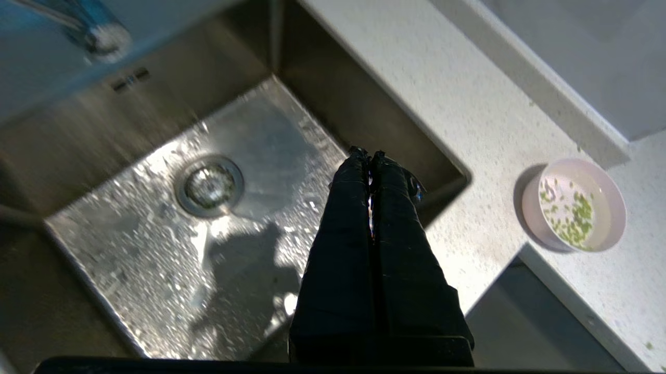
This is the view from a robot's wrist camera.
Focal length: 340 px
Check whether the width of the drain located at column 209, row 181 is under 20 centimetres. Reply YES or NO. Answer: YES
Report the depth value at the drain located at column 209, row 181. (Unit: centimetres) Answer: 60.9
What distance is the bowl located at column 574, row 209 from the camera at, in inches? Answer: 17.5
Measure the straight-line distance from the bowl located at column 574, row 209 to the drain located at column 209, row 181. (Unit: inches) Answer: 22.5
